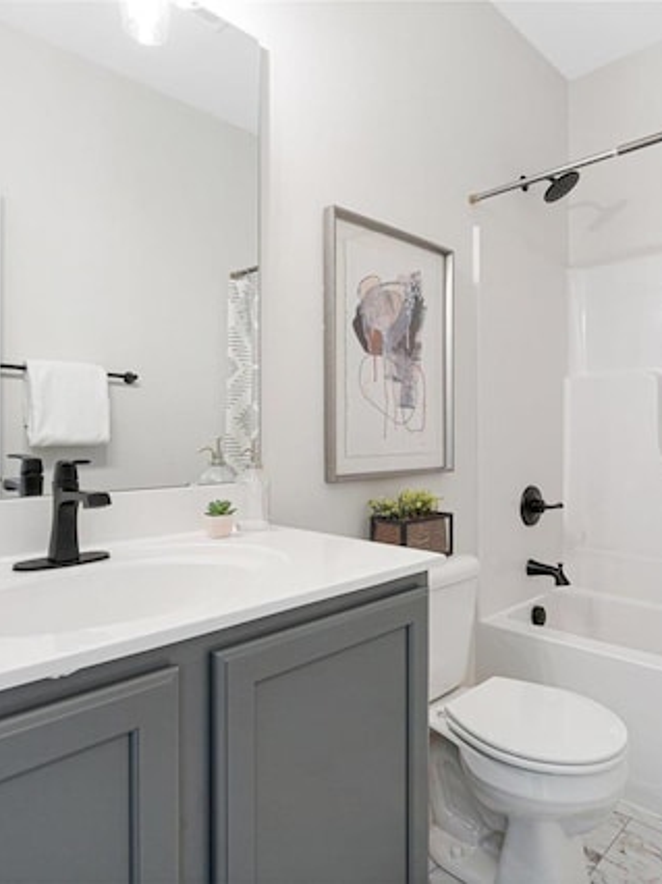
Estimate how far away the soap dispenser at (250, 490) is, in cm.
136.2
